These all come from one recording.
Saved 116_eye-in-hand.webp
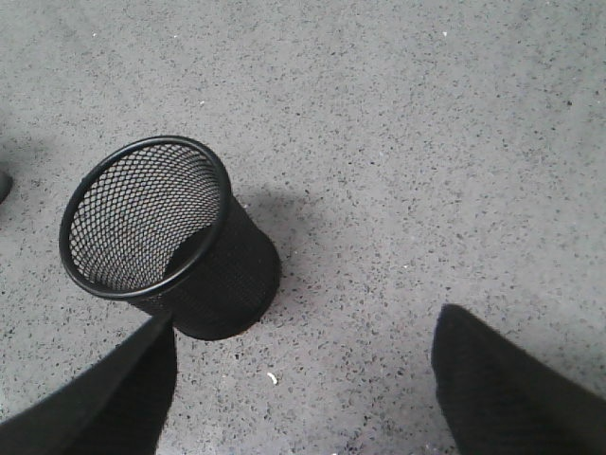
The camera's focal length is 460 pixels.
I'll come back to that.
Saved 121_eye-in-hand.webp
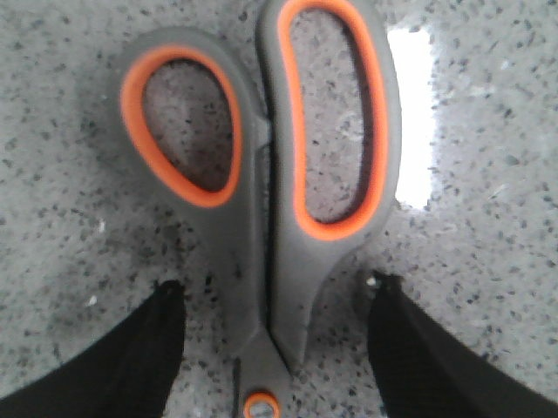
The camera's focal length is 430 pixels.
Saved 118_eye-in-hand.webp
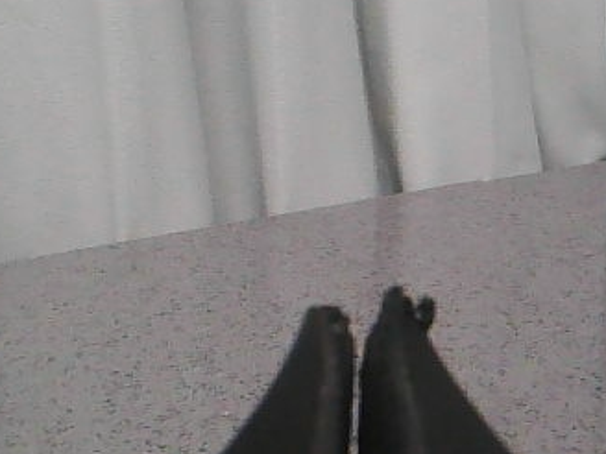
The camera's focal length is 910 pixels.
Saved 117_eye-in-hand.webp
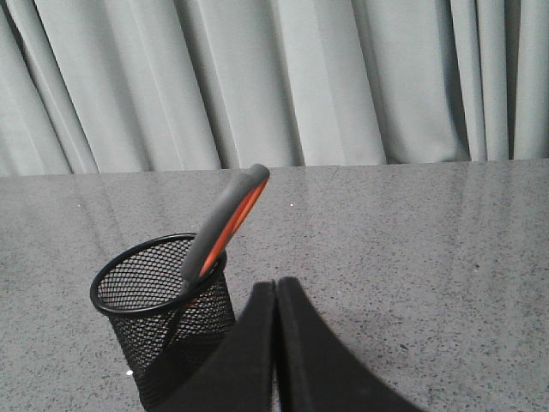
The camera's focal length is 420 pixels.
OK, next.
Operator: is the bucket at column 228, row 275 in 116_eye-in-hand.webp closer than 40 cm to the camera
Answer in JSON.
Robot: {"result": true}
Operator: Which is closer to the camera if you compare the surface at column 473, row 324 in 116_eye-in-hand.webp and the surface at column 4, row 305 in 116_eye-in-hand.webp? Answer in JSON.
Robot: {"result": "surface at column 473, row 324 in 116_eye-in-hand.webp"}
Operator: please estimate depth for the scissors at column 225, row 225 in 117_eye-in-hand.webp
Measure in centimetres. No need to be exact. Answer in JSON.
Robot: {"result_cm": 20}
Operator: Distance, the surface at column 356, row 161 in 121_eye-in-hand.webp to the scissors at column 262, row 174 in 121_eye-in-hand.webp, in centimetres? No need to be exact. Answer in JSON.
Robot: {"result_cm": 3}
